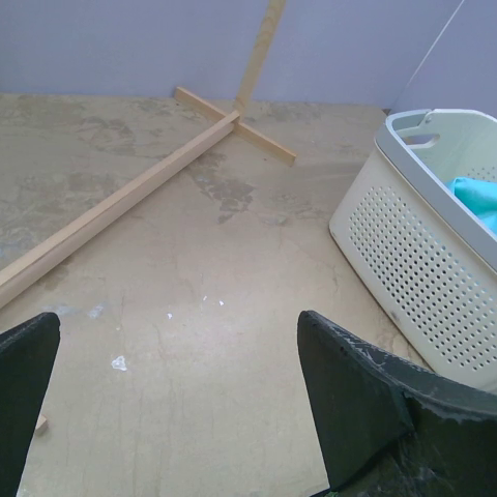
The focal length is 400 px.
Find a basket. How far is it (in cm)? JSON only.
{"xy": [446, 280], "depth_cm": 46.7}
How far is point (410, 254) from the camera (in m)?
0.504
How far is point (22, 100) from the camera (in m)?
0.679
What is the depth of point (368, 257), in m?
0.571
